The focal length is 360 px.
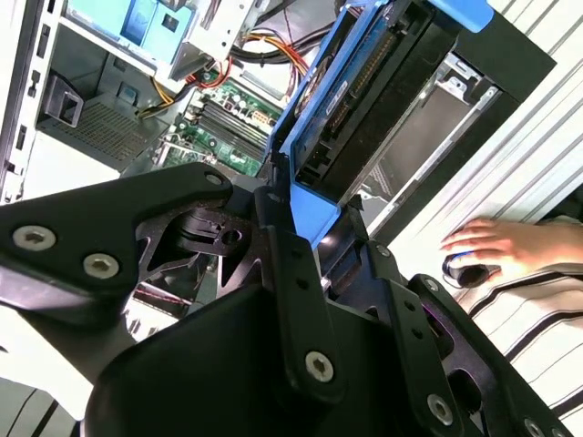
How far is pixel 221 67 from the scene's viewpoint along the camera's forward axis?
1.365 ft

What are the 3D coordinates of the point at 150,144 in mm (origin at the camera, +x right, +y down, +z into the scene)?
(-162, -84, 417)

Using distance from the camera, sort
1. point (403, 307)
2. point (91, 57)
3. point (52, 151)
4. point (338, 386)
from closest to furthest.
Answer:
point (338, 386) → point (403, 307) → point (52, 151) → point (91, 57)

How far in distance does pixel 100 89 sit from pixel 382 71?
0.434 metres

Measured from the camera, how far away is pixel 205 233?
10.6 cm

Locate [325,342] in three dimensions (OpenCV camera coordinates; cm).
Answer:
(0.7, 2.4, 7.0)

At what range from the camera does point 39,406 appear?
1154 millimetres

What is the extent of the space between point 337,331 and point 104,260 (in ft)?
0.169

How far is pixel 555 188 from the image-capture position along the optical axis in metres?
0.505

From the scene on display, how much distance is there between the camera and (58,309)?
6.2 cm

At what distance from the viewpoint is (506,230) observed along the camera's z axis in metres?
0.513

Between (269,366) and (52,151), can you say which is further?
(52,151)

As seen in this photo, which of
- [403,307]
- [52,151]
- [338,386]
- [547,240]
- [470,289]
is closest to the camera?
[338,386]

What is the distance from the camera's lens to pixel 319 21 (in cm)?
40.5

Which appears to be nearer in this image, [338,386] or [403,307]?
[338,386]

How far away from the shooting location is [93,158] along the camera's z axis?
1.112 ft

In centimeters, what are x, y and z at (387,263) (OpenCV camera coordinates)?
(3.2, 1.6, 11.9)

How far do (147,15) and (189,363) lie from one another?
0.926 ft

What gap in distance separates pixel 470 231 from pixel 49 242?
1.818 ft

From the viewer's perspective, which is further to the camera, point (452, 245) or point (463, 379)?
point (452, 245)

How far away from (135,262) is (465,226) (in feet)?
1.809

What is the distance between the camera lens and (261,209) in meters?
0.109

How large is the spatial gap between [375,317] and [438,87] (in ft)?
1.259
